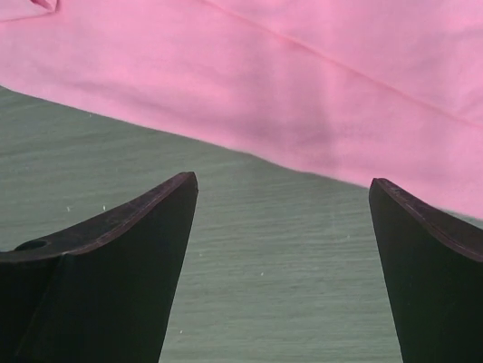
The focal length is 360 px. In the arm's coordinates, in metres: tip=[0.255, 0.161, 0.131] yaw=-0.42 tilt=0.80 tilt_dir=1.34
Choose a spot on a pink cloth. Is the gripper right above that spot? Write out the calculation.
Pink cloth: at (357, 54)
Where the gripper would land: (312, 154)
Error right in the image ≈ 0.031 m
Error up in the image ≈ 0.073 m
Image right, in the arm's axes = (cos(yaw), sin(yaw)) = (cos(-0.42), sin(-0.42)) = (0.913, -0.408)
Image up, in the arm's axes = (-sin(yaw), cos(yaw)) = (0.408, 0.913)
Move = error right × image right + error up × image up = 0.031 × (0.913, -0.408) + 0.073 × (0.408, 0.913) = (0.058, 0.054) m
Goal = tip + move = (0.255, 0.161) + (0.058, 0.054) = (0.313, 0.215) m
Length of the move = √(0.058² + 0.054²) = 0.079 m
Lined up (within 0.02 m)? 0.079 ≥ 0.02, so no
